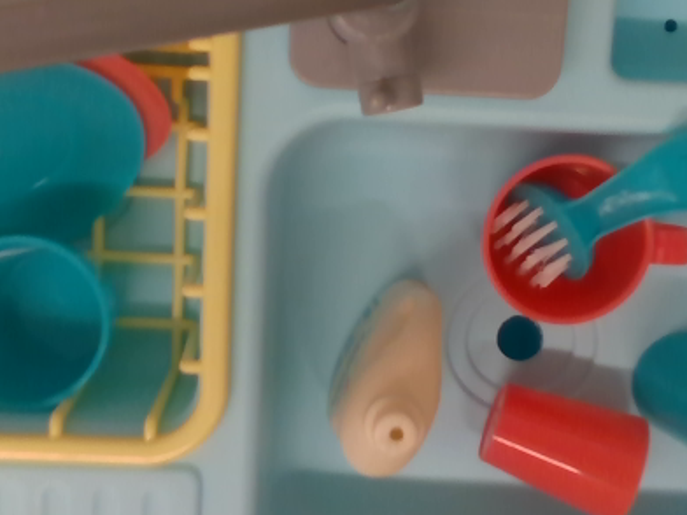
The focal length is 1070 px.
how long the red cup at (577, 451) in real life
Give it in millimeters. 58
